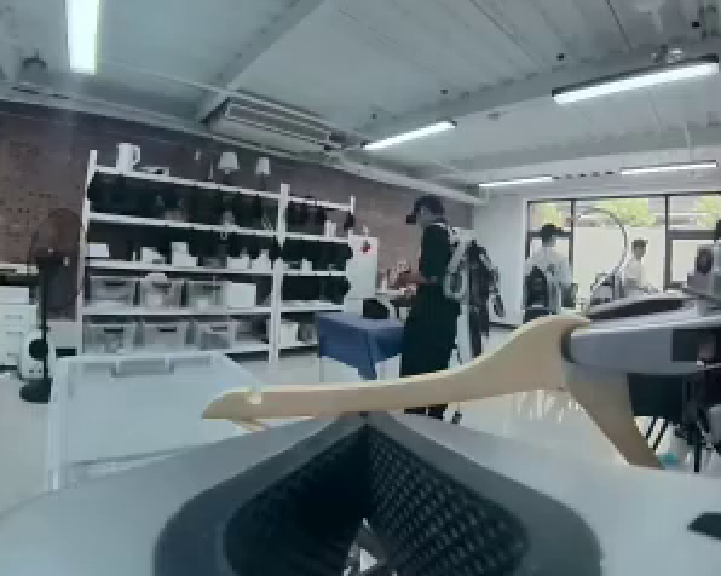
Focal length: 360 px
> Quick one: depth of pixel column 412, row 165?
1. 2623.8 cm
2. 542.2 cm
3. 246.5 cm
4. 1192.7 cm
2
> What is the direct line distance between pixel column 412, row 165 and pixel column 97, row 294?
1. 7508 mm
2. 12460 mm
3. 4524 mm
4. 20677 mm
3
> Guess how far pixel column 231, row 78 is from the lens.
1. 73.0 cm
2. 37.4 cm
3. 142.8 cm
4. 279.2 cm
4
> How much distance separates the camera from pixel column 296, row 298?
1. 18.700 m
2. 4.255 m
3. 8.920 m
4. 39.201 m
2
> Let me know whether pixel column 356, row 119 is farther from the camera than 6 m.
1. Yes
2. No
2
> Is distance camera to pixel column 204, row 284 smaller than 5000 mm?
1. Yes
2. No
1
